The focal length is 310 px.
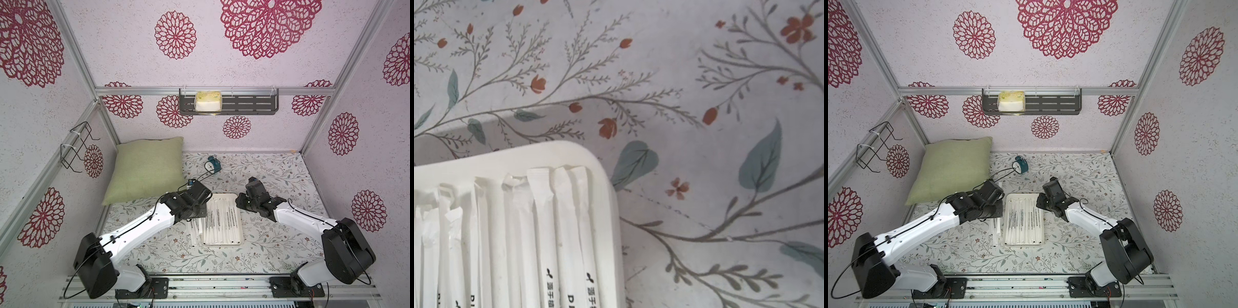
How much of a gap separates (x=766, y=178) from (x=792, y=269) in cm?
3.9

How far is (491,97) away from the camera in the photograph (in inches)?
8.31

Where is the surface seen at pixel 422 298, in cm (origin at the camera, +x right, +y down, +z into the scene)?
(-13.6, 9.5, 18.9)

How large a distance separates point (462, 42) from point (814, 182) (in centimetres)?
23.1

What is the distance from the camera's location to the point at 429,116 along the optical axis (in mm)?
222

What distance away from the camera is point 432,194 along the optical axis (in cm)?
19.9

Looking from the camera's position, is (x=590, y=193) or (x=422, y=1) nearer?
(x=590, y=193)

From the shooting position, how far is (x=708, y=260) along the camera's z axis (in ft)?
0.55

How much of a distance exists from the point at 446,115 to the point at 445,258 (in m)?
0.10

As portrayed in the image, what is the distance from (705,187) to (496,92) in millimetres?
145

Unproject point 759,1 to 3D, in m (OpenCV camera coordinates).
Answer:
(0.066, -0.070, 0.183)

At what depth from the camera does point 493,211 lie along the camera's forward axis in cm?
19.2

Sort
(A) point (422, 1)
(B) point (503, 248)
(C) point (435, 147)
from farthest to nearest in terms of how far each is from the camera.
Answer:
(A) point (422, 1) > (C) point (435, 147) > (B) point (503, 248)

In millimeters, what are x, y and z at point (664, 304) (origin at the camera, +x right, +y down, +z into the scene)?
(22, 72, 168)

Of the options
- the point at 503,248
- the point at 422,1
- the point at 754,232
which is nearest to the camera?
the point at 754,232

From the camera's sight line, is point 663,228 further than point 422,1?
No

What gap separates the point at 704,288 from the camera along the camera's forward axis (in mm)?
166

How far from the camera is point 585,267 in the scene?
175 millimetres

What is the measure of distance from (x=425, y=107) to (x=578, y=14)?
0.14 meters

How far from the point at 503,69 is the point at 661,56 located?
0.10 metres

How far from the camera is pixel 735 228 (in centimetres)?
16.8

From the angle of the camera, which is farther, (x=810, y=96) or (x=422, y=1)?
(x=422, y=1)

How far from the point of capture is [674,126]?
182mm
